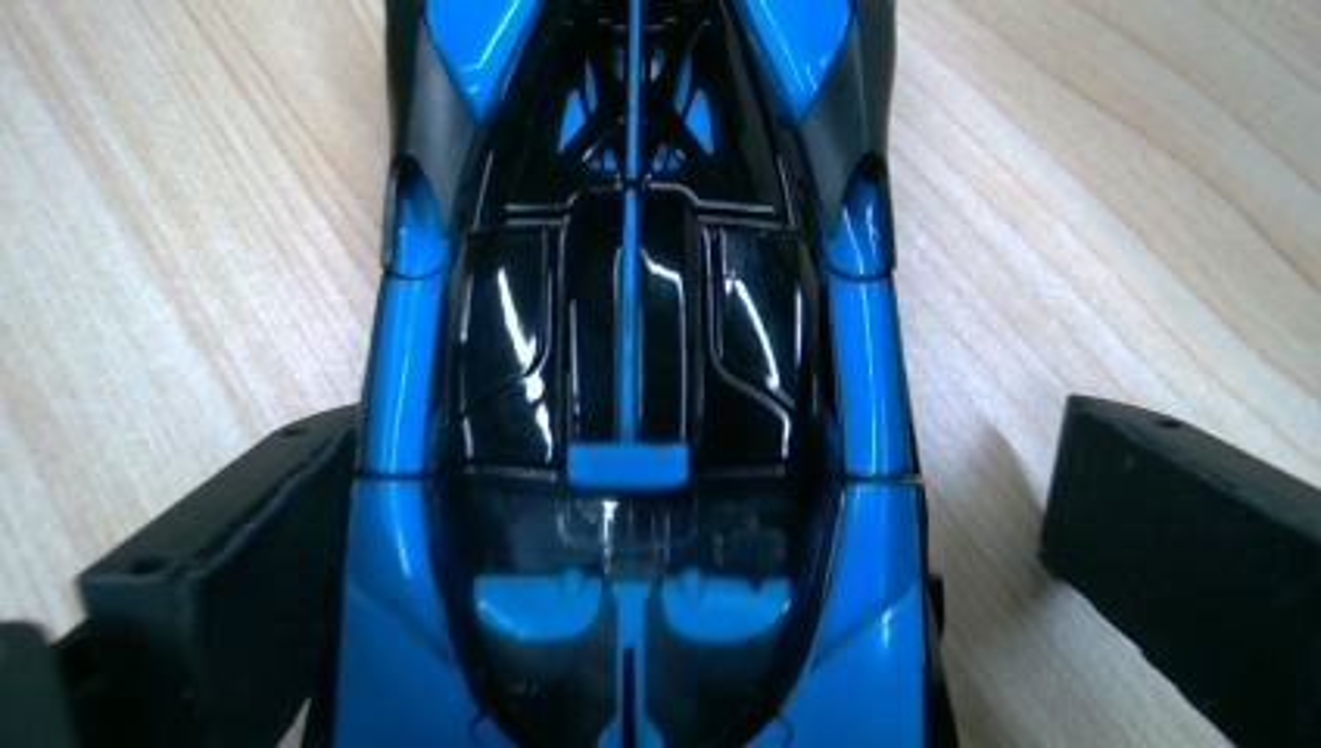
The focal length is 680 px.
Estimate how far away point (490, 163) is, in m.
0.073
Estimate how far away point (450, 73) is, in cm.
7.3
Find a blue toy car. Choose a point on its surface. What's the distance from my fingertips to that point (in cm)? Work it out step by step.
Where the fingertips would meet: at (712, 413), depth ≈ 11.2 cm
Blue toy car: at (634, 568), depth ≈ 6.7 cm
Ahead = object depth − fingertip depth = 6.7 − 11.2 = -4.5 cm
Right of the fingertips ≈ -1.1 cm
Down from the fingertips ≈ 1.3 cm
Distance = √(ahead² + right² + down²) = √((-4.5)² + (-1.1)² + 1.3²) = 4.8 cm
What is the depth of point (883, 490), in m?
0.068
